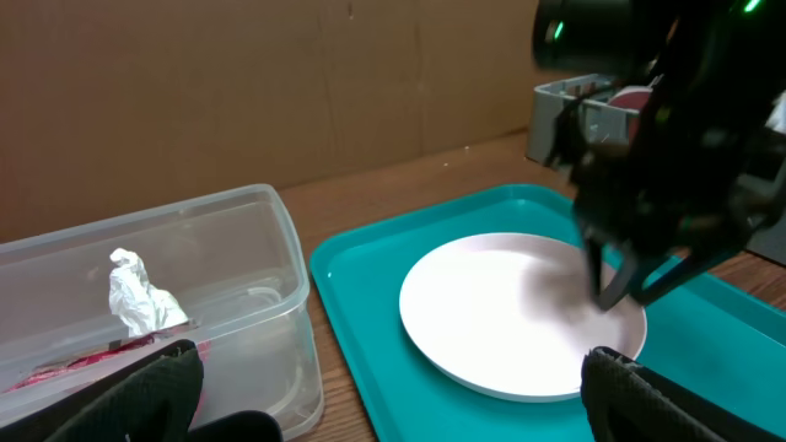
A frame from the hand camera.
Operator: lateral offset of the round white plate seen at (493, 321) from the gripper fingers, in cm?
Robot: Right: 8.1 centimetres
Operator: Would moving the gripper 7 centimetres in its pointing direction leave it still before the white paper scrap? Return a boolean.
Robot: True
Operator: Is the white paper scrap on the left or right of the gripper as seen in the photo?
Robot: Left
Operator: how far is the round white plate in front of gripper along the direction its pointing
Use cm.
Robot: About 18.4 centimetres
